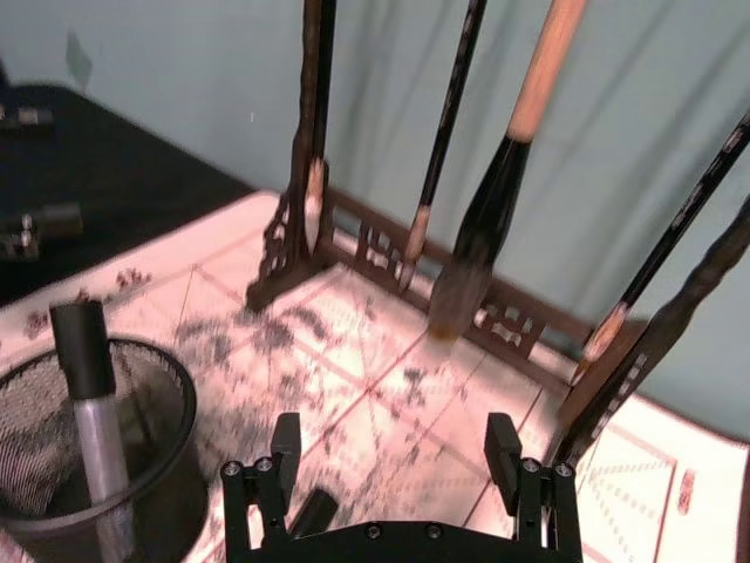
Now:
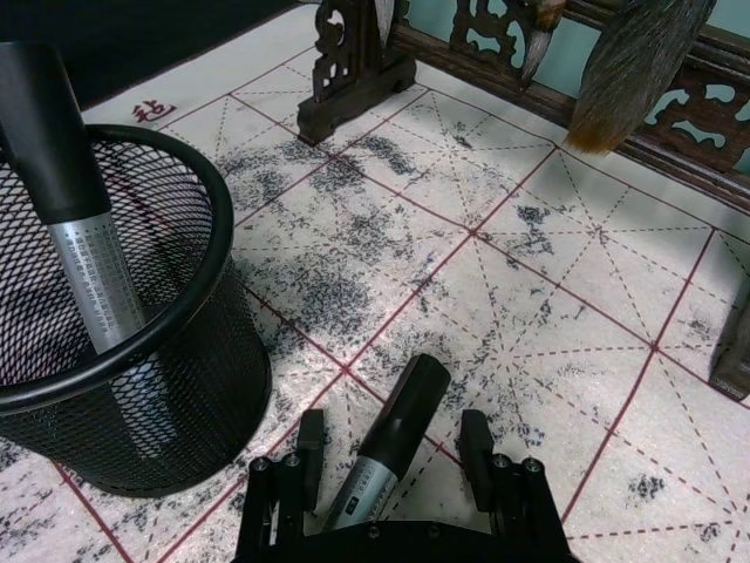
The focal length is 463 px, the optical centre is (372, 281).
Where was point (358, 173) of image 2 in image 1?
[288, 338]
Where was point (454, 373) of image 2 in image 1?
[344, 501]
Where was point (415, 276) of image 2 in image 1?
[323, 423]
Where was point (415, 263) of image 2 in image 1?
[324, 413]
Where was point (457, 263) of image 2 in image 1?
[355, 414]
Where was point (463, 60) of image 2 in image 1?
[364, 268]
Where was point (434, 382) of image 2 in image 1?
[325, 508]
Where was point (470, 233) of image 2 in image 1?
[367, 390]
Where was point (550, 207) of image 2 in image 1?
[428, 369]
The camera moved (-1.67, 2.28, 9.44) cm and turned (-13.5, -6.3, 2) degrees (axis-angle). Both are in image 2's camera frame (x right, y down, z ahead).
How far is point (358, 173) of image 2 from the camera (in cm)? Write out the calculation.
In image 1: (288, 338)
Lens distortion: small
Without the rotation = (288, 338) rotated by (13.5, 6.3, -2) degrees = (340, 230)
Shift in y = 230 - 173 = 57 px
Pixels from centre = 230 - 281 = -51 px
Depth = (focal length * move down - pixels from centre * move ahead) / shift = (463 * 2.28 - (-51) * 9.44) / 57 = (1055.64 - (-481.44)) / 57 = 1537.08 / 57 = 27.0 cm
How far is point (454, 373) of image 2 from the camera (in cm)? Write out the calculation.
In image 1: (344, 501)
Lens distortion: small
Without the rotation = (344, 501) rotated by (13.5, 6.3, -2) degrees = (401, 379)
Shift in x = 401 - 454 = -53 px
Pixels from centre = 401 - 372 = 29 px
Depth = (focal length * move right - pixels from centre * move ahead) / shift = (463 * (-1.67) - 29 * 9.44) / (-53) = (-773.21 - 273.76) / (-53) = -1046.97 / (-53) = 19.8 cm
